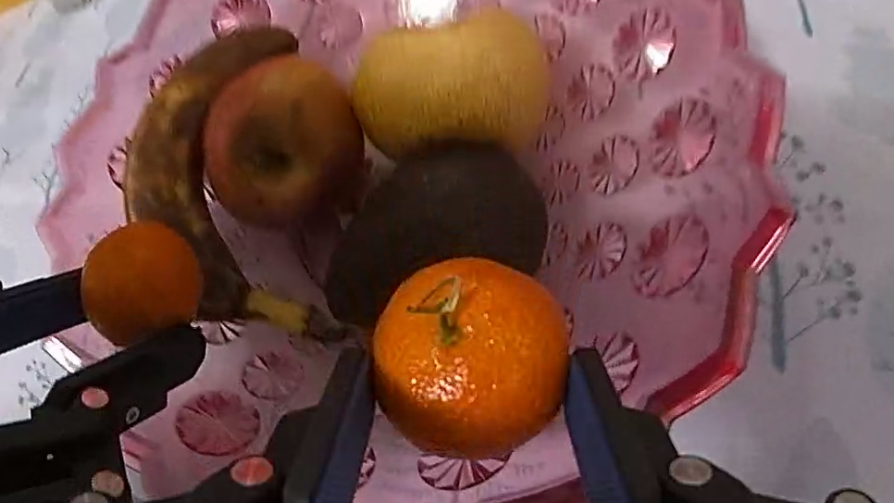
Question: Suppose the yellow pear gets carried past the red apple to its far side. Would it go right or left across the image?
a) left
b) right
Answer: a

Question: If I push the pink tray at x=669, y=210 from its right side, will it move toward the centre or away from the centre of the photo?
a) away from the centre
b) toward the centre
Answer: b

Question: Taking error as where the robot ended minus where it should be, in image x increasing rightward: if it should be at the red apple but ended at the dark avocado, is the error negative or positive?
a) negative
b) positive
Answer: b

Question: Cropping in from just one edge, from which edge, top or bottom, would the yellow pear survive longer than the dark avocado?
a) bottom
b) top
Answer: a

